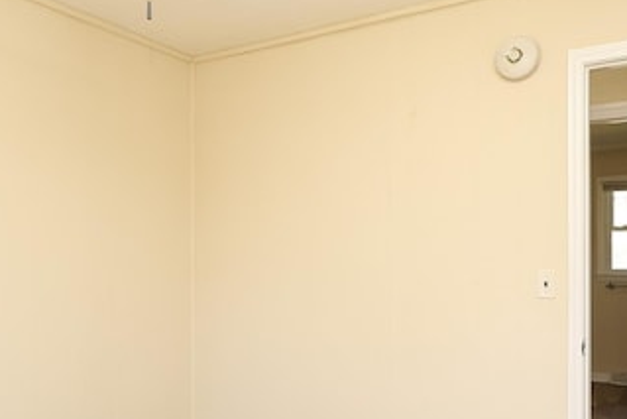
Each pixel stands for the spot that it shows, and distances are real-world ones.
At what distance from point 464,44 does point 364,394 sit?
63.3 inches

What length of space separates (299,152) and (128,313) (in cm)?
115

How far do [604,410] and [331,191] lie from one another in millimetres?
3364

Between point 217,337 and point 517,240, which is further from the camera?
point 217,337

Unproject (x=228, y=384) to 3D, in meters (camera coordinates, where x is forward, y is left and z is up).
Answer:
(3.18, 0.45, -0.94)

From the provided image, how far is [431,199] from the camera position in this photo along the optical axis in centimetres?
264

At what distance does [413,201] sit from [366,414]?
1.00m

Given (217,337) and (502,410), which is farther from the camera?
(217,337)

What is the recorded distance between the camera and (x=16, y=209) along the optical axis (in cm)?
251

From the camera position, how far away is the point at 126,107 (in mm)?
3011

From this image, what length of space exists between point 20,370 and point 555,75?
96.8 inches

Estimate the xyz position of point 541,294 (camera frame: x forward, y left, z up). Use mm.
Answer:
(2352, -899, -336)

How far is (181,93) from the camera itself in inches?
132

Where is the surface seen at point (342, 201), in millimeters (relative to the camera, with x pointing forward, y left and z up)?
(2882, -142, 31)

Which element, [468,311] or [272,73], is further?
[272,73]

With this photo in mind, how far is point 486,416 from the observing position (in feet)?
8.00

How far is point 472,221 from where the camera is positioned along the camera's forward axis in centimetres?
253

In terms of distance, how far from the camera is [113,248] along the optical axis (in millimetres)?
2905

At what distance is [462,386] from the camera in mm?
2501

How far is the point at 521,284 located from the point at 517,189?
379 millimetres

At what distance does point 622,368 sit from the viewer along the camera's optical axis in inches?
229
